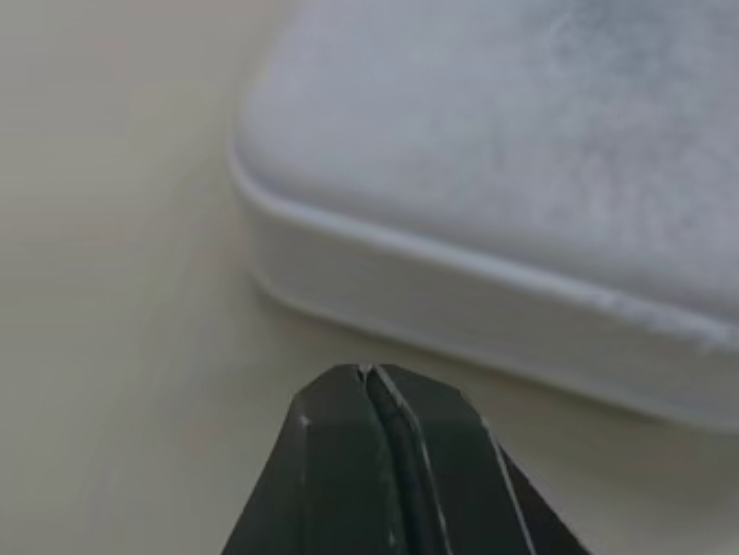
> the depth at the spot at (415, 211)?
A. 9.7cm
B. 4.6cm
A
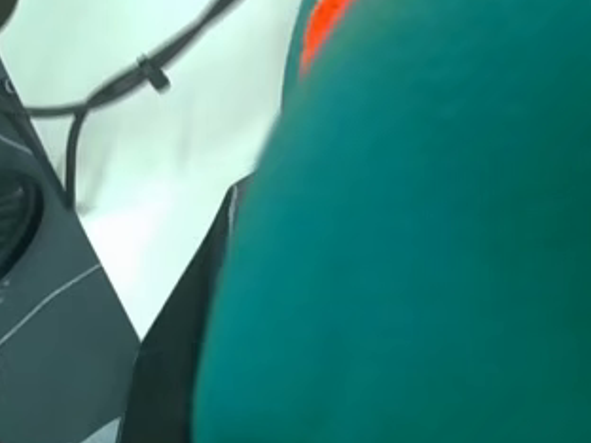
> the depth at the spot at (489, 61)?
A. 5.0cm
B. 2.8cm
A
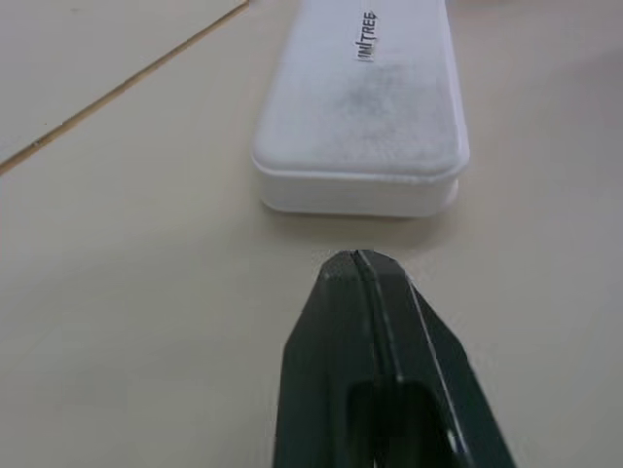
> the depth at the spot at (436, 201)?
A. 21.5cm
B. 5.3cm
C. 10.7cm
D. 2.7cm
C
